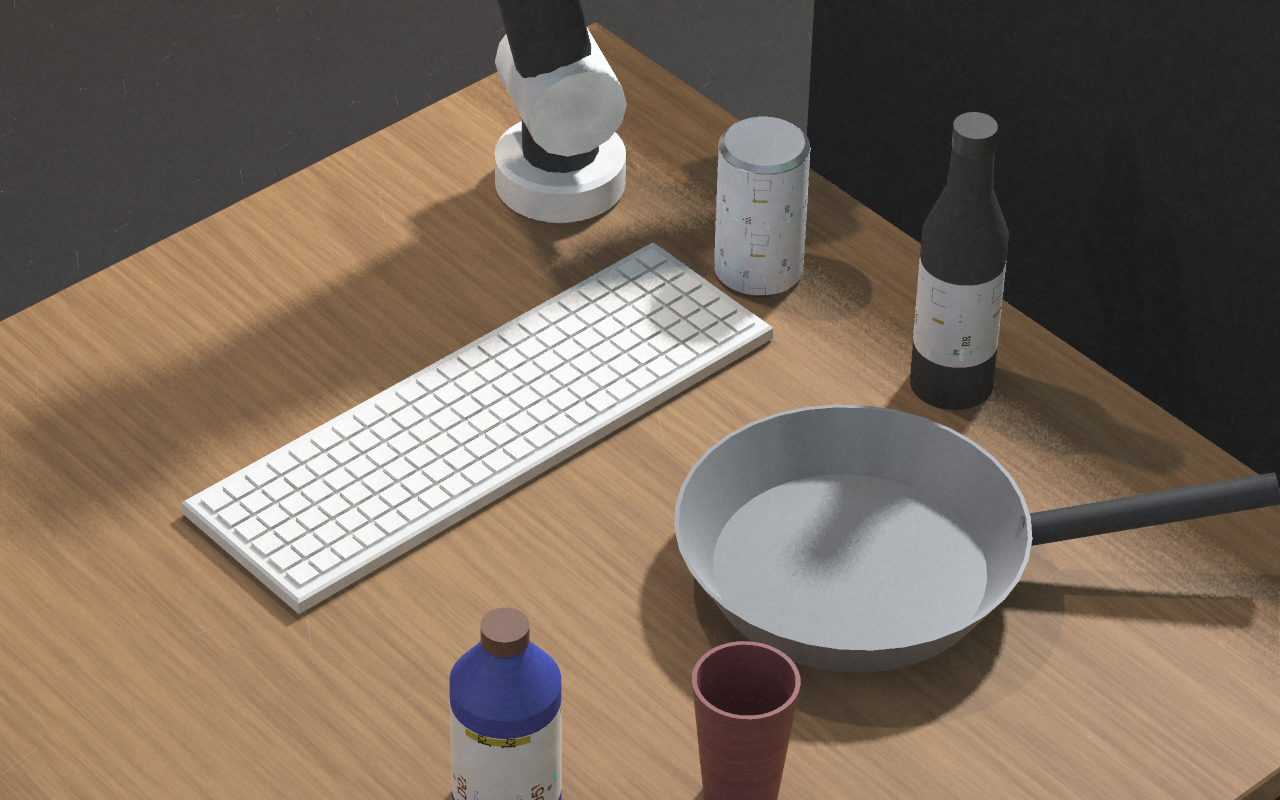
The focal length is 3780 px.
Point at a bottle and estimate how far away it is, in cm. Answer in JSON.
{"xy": [961, 276], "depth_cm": 260.5}
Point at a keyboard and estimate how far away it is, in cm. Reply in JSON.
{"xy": [473, 426], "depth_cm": 264.3}
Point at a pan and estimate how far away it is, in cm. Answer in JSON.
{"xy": [883, 532], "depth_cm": 258.4}
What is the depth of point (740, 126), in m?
2.730
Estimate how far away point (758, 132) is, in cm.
272.5
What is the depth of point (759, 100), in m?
3.967
